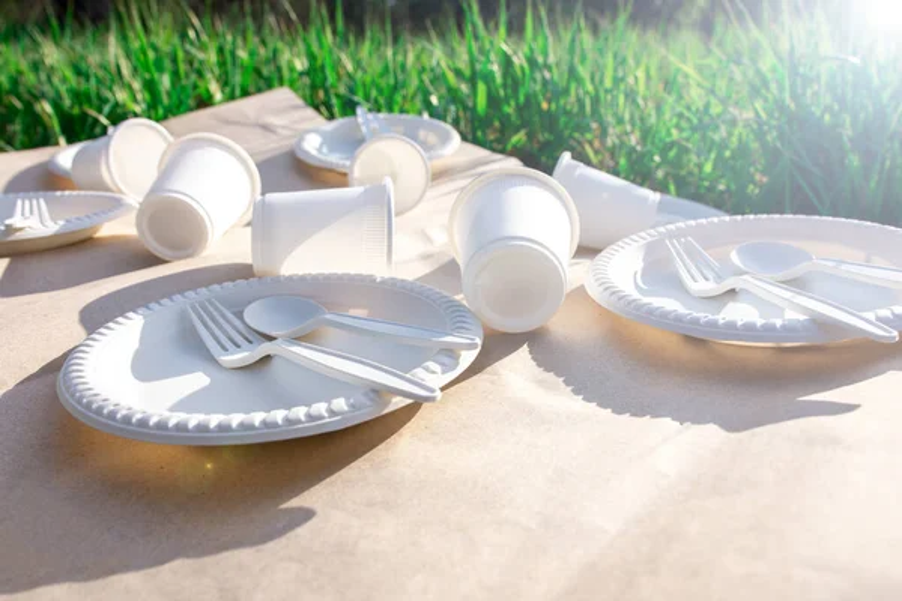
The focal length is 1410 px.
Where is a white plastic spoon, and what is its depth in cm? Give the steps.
Position in the image: (319, 317)
Edge pixels: (244, 311), (478, 344)
Size in the image = √((478 − 244)² + (344 − 311)²) = 236 px
True size ≈ 13.2 cm
Depth = focal length × true size ÷ size in the image = 1410 × 13.2 ÷ 236 = 78.9 cm
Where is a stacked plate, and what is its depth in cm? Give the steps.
Position in the image: (352, 138)
Edge pixels: (295, 147), (456, 131)
Size in the image = √((456 − 295)² + (147 − 131)²) = 162 px
True size ≈ 16.1 cm
Depth = focal length × true size ÷ size in the image = 1410 × 16.1 ÷ 162 = 140.1 cm
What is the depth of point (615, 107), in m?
1.490
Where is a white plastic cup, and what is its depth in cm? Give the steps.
Position in the image: (514, 247)
Edge pixels: (513, 169), (514, 331)
Size in the image = √((514 − 513)² + (331 − 169)²) = 162 px
True size ≈ 9.6 cm
Depth = focal length × true size ÷ size in the image = 1410 × 9.6 ÷ 162 = 83.6 cm
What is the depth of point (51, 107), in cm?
183.1
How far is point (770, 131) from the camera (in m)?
1.307
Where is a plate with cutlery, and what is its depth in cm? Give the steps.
Position in the image: (268, 358)
Edge pixels: (57, 388), (481, 331)
Size in the image = √((481 − 57)² + (388 − 331)²) = 428 px
True size ≈ 22.8 cm
Depth = focal length × true size ÷ size in the image = 1410 × 22.8 ÷ 428 = 75.1 cm
